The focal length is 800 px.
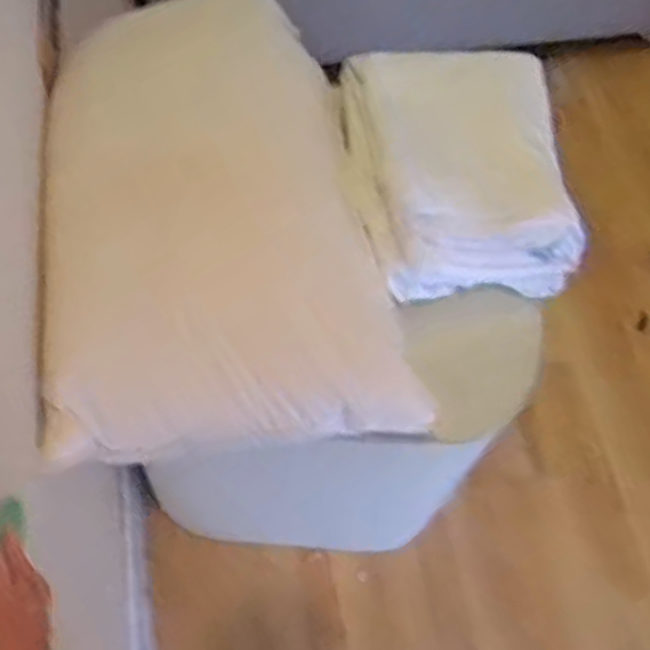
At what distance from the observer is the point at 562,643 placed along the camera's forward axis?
1593 mm

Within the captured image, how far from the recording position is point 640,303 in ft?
5.31

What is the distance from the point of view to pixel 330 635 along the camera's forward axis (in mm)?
1319

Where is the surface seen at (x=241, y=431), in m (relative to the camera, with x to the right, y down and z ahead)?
(-0.086, 0.108, 0.820)

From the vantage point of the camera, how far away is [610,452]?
60.76 inches

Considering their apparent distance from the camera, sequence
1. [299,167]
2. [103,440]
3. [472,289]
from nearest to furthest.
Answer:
1. [103,440]
2. [299,167]
3. [472,289]

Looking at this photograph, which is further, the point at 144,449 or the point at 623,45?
the point at 623,45

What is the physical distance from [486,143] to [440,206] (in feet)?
0.33

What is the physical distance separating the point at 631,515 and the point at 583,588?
17.0 centimetres

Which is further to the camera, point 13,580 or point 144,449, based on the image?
point 144,449

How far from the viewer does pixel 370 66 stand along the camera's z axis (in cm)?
100.2

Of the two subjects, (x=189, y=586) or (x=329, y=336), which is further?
(x=189, y=586)

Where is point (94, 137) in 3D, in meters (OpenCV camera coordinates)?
(-0.252, -0.204, 0.845)

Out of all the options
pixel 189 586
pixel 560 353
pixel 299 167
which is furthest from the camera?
pixel 560 353

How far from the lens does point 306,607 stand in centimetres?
134.0

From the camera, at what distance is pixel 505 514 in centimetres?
159.3

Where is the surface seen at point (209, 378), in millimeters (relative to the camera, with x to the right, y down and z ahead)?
(-117, 54, 808)

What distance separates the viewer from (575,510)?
1.58m

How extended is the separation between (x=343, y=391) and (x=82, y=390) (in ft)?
0.87

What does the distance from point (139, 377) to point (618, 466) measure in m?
1.06

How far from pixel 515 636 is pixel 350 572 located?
0.27m

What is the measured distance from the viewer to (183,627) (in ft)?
4.17

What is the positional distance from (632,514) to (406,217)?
900mm
